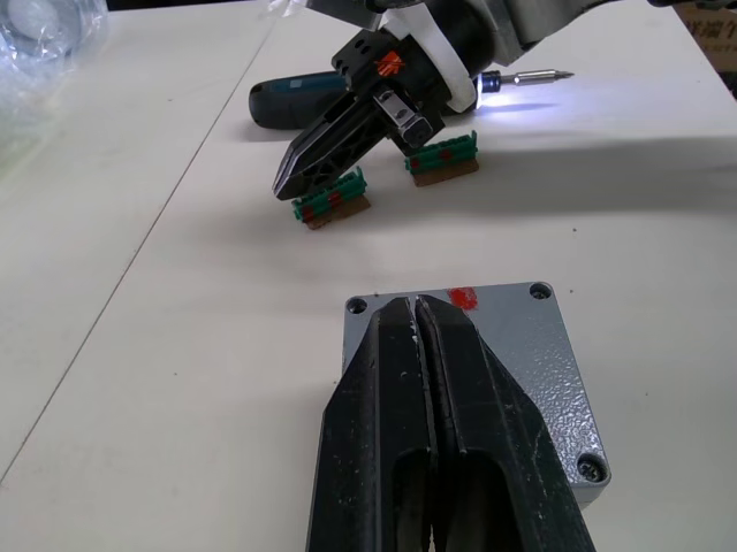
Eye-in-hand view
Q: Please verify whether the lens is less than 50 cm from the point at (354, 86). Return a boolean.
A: True
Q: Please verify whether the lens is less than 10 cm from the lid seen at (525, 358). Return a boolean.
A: False
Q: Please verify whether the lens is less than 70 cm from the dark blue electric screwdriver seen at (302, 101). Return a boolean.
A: True
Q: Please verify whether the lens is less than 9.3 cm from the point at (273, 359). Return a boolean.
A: False
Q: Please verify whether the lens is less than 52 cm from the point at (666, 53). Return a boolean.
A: True
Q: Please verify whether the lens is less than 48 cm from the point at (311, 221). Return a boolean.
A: True
